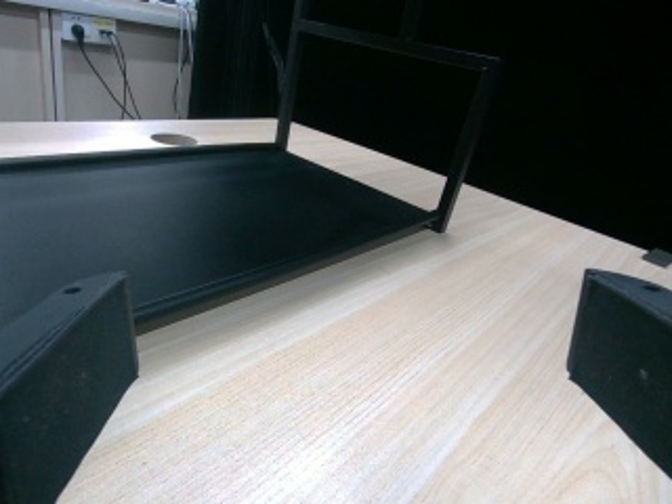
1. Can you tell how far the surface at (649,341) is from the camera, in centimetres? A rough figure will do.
7
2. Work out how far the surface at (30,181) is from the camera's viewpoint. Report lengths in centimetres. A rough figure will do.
30
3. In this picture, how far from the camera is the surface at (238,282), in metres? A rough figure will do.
0.24
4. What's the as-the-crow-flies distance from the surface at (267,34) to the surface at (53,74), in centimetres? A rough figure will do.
68
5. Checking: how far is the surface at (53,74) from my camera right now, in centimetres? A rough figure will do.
137
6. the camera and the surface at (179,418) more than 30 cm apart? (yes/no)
no
